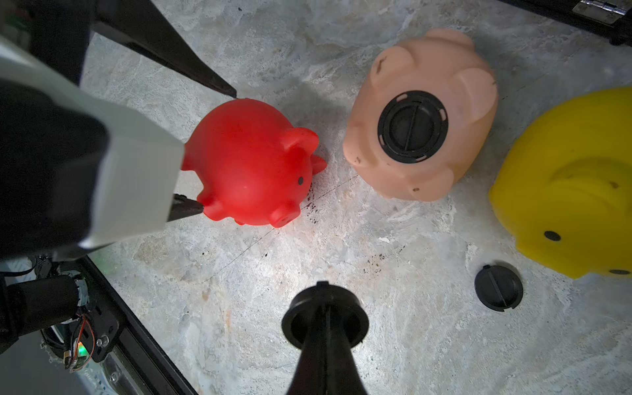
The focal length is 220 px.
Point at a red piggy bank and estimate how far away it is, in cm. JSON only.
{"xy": [253, 162], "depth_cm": 17.3}
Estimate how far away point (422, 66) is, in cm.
14.1
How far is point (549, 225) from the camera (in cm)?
14.0
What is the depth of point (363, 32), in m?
0.26
